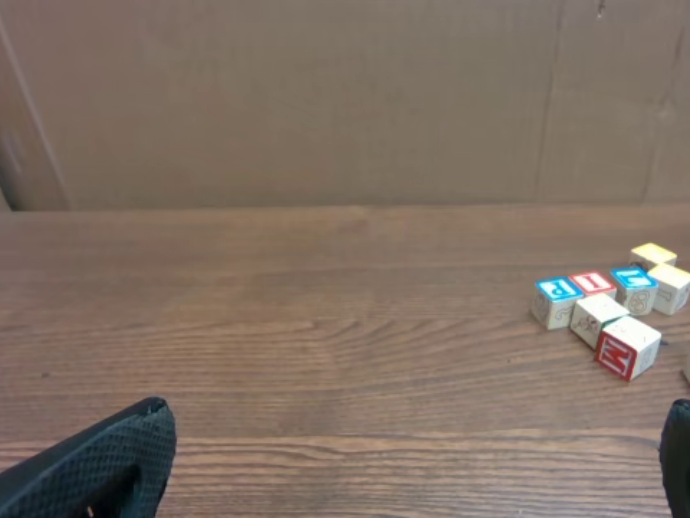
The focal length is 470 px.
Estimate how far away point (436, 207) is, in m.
0.621
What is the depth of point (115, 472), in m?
0.072
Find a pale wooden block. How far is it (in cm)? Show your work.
Pixel: (628, 343)
Opposite edges: (601, 334), (653, 360)
Apparent size = sqrt((653 - 601)^2 + (360 - 334)^2) = 58 px
Real size: about 4.0 cm
Distance = focal length * real size / apparent size = 470 * 4.0 / 58 = 32.4 cm
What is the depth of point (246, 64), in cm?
55.7
